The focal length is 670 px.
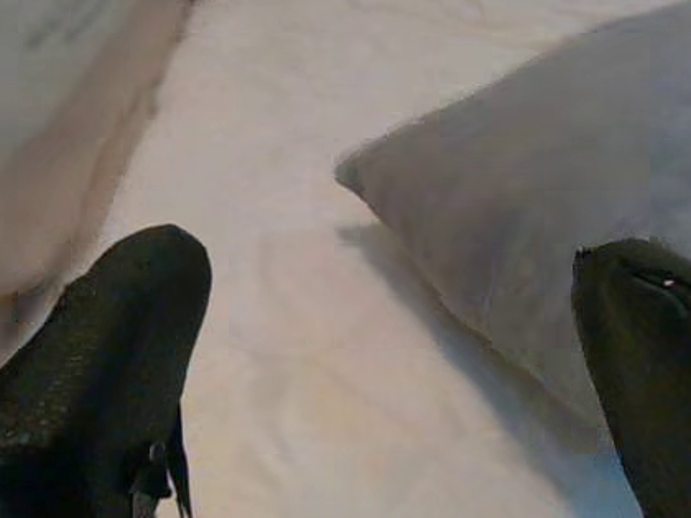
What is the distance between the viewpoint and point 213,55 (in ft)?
2.741

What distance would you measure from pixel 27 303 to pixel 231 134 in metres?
0.264

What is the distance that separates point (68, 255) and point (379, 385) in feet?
0.883

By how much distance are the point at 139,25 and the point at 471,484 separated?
714 millimetres

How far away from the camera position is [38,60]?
57.4cm

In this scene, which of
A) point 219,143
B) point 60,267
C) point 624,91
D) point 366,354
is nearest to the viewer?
point 624,91

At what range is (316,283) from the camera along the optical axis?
440 mm

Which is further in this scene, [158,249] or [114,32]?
[114,32]

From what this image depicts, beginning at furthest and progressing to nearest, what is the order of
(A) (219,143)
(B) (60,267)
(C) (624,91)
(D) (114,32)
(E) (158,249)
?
(D) (114,32) → (A) (219,143) → (B) (60,267) → (C) (624,91) → (E) (158,249)

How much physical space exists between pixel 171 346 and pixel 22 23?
0.575 metres

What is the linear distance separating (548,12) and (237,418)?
674 mm

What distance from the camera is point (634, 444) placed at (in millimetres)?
86

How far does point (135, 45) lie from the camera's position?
78.9cm

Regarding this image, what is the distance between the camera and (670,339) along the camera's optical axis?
0.251 ft

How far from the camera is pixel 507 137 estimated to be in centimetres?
32.6

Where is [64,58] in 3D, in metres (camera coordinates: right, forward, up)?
(-0.264, 0.620, 0.188)

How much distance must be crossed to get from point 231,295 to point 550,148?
230 mm

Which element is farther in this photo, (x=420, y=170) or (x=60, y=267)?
(x=60, y=267)

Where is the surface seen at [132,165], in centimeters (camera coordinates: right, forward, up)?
(-19.7, 61.8, 8.6)

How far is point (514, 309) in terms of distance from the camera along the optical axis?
0.938 ft

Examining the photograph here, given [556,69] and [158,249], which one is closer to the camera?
[158,249]

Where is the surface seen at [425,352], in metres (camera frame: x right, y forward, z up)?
(0.044, 0.380, -0.052)

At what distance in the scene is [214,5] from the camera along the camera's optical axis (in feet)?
3.299
